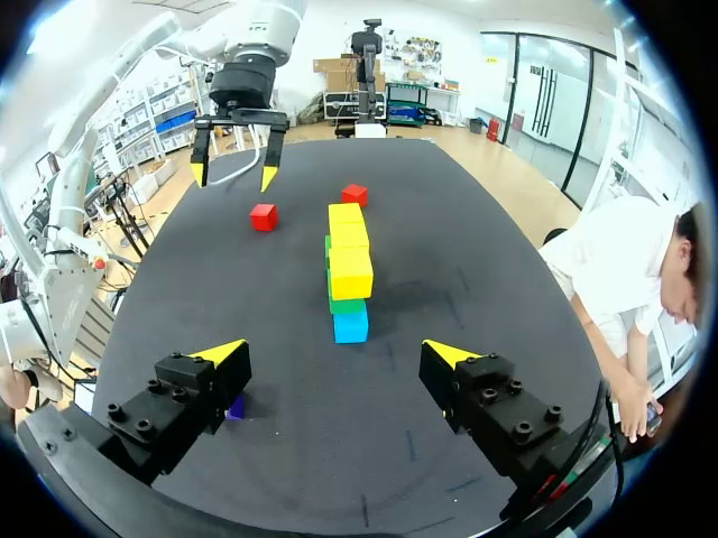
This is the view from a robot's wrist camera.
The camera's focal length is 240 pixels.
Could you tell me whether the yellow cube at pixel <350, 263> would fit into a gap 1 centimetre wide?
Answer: Nope.
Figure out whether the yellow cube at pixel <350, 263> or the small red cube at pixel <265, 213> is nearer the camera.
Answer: That would be the yellow cube.
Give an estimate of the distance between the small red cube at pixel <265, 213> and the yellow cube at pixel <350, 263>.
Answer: Estimated: 204 millimetres.
